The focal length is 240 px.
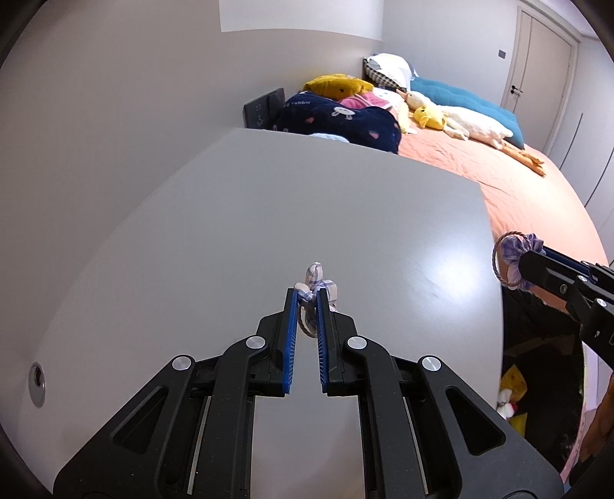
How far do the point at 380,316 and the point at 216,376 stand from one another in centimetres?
15.6

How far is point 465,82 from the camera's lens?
178.5cm

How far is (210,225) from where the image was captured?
26.0 cm

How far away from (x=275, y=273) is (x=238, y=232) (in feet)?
0.23

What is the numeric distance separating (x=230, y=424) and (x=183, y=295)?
7.39 inches

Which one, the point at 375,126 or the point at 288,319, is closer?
the point at 288,319

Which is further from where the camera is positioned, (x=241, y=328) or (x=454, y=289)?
(x=454, y=289)

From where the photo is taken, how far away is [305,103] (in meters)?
0.49

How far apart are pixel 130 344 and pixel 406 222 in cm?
32.4

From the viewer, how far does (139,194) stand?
0.29 m

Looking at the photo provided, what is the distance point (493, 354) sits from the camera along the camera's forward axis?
0.513ft

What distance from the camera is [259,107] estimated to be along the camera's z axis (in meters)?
0.49

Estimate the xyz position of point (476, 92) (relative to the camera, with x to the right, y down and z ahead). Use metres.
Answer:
(1.938, -1.767, 1.802)

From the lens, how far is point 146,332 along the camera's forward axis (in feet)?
0.57

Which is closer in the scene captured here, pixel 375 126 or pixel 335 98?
pixel 375 126

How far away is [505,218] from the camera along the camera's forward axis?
69.8 cm

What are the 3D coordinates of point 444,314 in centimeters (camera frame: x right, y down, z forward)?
(12.5, 6.5, 18.8)

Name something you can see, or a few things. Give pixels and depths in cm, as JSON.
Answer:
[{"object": "plaid fabric flower", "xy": [314, 282], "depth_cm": 12.8}, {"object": "table", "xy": [268, 214], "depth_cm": 26.9}]
